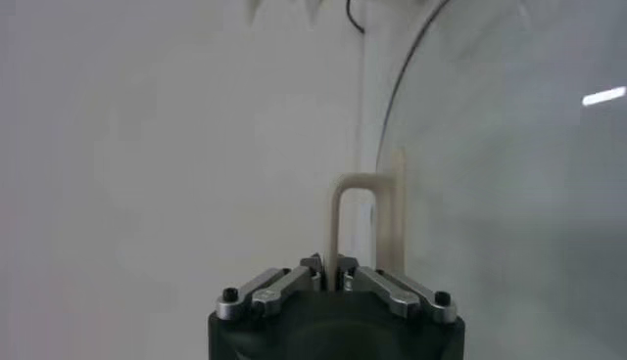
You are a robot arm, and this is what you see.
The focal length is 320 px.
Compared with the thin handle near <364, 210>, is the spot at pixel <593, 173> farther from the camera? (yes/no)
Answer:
no
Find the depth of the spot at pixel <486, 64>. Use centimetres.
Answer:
25 centimetres from the camera.
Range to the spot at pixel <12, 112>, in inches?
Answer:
Looks like 22 inches.
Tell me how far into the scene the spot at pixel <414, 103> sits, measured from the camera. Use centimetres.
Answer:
Approximately 37 centimetres.
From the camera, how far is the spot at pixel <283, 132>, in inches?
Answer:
23 inches or so.
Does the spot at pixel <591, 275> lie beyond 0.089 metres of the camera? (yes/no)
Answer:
yes
